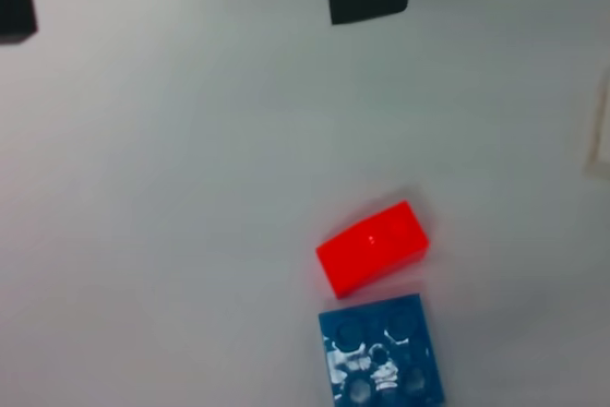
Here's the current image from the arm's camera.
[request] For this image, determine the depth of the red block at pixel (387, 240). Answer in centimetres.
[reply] Somewhere near 19.4 centimetres.
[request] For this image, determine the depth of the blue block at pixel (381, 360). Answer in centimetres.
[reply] Somewhere near 18.8 centimetres.
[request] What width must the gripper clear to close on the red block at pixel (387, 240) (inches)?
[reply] Something like 0.6 inches.
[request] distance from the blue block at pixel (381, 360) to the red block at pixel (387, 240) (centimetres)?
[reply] The distance is about 3.4 centimetres.
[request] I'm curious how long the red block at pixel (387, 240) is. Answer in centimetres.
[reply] About 3.1 centimetres, I think.
